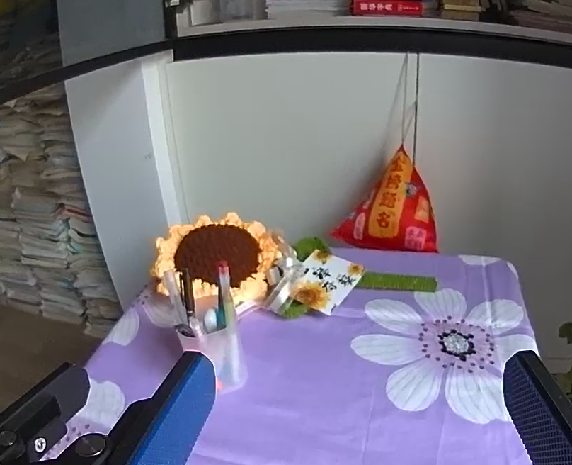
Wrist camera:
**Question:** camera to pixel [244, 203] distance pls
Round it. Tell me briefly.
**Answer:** Pixel [244, 203] is at a depth of 39 in.

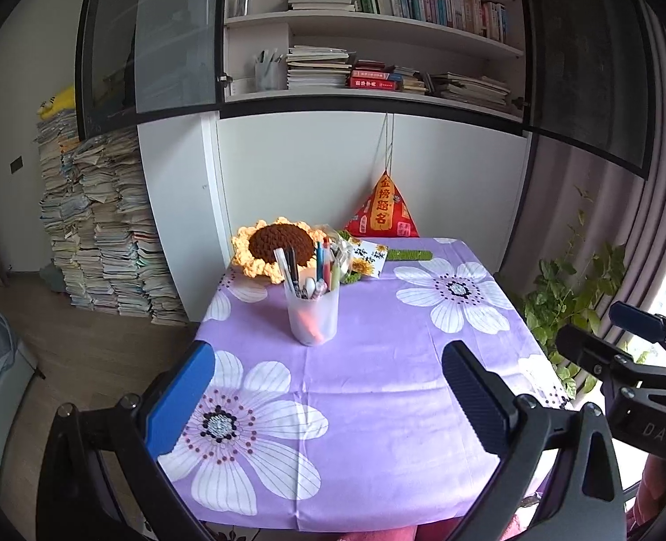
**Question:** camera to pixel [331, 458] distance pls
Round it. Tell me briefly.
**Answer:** Pixel [331, 458] is at a depth of 10 in.

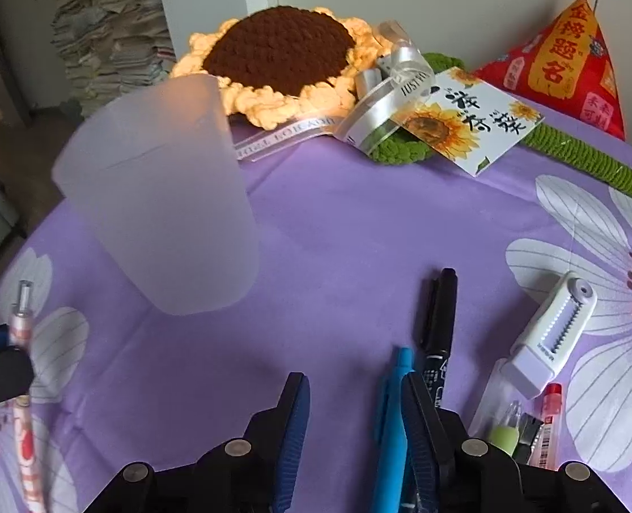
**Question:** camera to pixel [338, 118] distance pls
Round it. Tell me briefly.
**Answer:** Pixel [338, 118] is at a depth of 9 in.

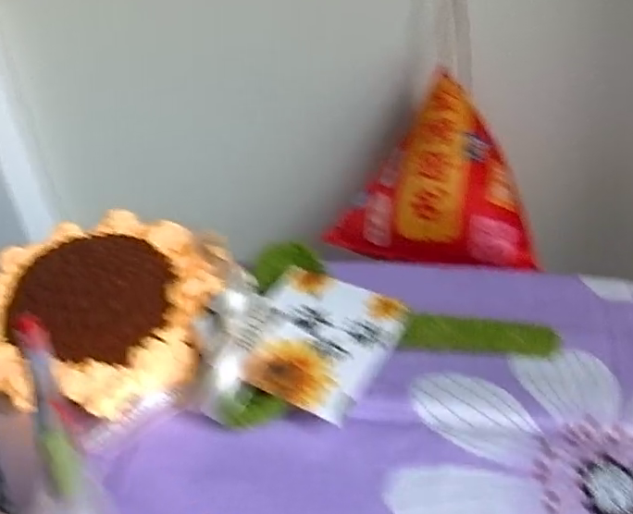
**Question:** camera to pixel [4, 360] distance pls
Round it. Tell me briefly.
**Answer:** Pixel [4, 360] is at a depth of 13 in.

